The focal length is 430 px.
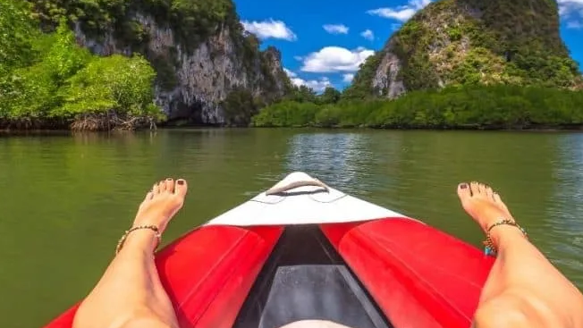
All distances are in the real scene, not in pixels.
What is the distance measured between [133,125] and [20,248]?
111 feet

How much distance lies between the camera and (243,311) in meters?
2.21

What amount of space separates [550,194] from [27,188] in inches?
327

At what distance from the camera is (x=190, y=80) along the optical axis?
62790 millimetres

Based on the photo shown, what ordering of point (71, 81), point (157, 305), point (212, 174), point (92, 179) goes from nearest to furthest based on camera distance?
point (157, 305), point (92, 179), point (212, 174), point (71, 81)

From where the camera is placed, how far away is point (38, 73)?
87.0 feet

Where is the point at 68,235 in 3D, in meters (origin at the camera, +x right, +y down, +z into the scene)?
(-2.17, 0.70, 4.35)

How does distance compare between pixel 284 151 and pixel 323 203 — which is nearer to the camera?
pixel 323 203

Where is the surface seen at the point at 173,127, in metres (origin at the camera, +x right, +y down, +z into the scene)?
(-16.06, -5.07, 60.23)

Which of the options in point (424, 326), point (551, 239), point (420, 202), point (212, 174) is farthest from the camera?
point (212, 174)

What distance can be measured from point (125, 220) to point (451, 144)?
20.1 m

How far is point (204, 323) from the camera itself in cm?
159

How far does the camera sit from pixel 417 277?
6.06 feet

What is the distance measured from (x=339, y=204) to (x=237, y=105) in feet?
246

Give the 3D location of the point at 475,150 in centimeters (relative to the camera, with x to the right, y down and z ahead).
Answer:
(759, -56, 1760)

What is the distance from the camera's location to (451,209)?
226 inches

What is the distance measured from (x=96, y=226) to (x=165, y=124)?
6071 cm

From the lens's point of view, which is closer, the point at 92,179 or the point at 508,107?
the point at 92,179

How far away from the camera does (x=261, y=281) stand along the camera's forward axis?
98.6 inches

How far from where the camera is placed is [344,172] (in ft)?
33.3

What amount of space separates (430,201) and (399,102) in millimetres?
66098

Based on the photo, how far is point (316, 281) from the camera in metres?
2.62

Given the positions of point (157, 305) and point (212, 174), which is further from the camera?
point (212, 174)
